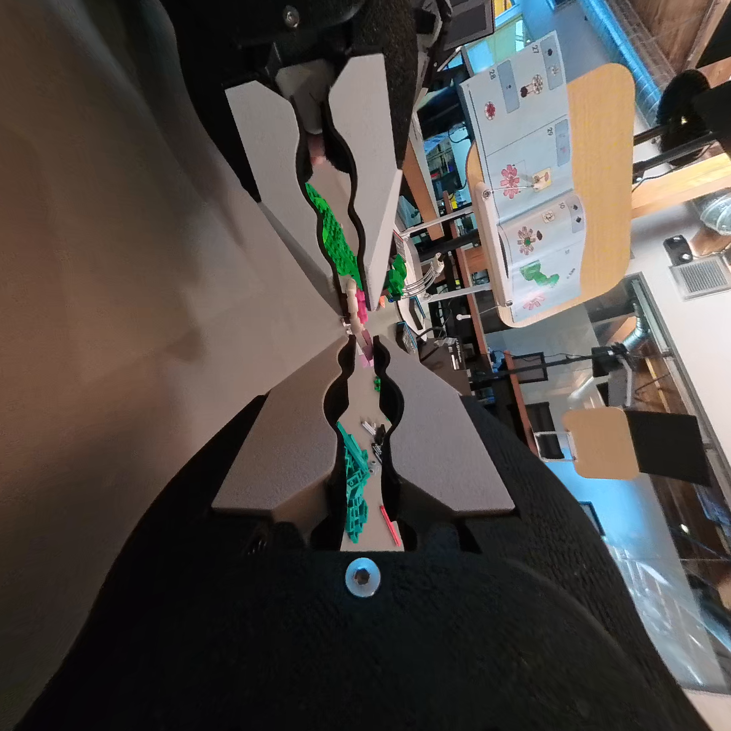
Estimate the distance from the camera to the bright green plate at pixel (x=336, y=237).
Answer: 29.9 cm.
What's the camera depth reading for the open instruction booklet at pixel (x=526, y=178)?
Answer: 45.9 cm.
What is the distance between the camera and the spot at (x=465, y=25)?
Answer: 121.0 cm.
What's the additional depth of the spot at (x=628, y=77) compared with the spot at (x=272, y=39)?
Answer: 29.1 cm.
